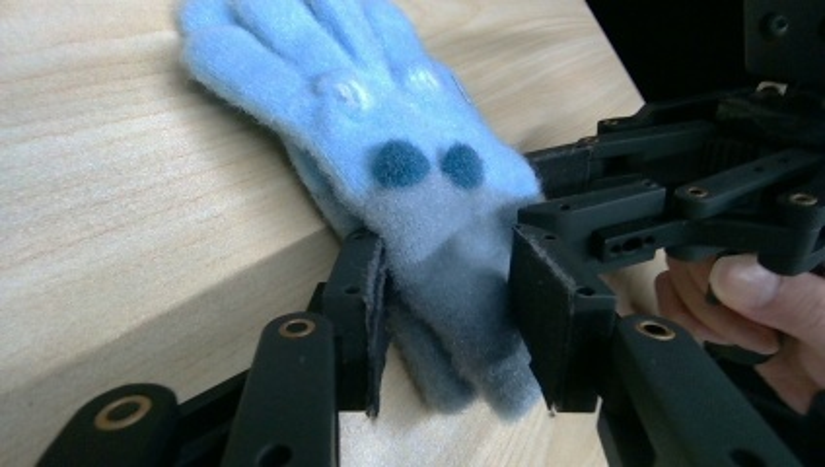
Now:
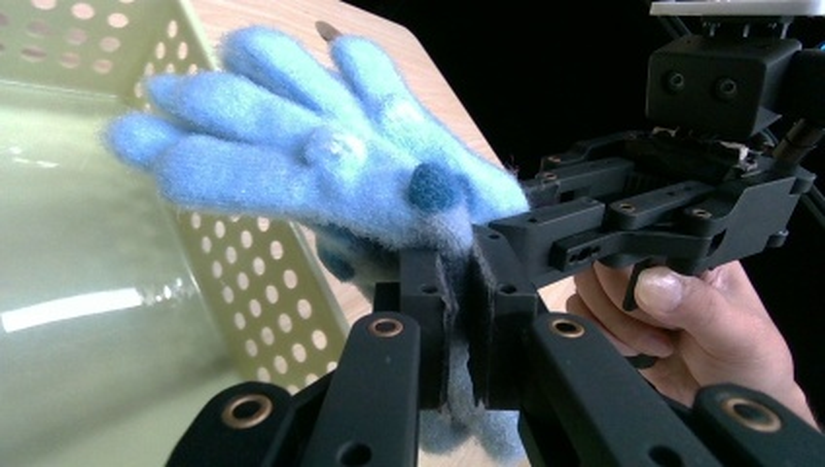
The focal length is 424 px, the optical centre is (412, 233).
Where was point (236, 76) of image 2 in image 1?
moved
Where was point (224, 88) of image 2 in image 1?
moved
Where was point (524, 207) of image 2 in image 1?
moved
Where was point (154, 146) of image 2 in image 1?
moved
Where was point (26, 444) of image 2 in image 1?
out of view
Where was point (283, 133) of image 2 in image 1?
moved
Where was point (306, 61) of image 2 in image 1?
moved
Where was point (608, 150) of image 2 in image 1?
moved
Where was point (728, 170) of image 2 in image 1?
moved
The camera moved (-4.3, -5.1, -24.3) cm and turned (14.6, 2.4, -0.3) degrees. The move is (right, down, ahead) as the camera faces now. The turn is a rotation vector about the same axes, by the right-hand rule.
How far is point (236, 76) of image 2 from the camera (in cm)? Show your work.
In image 1: it moved, so can't triangulate
Depth ≈ 9.9 cm
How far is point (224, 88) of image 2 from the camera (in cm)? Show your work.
In image 1: it moved, so can't triangulate
Depth ≈ 9.6 cm
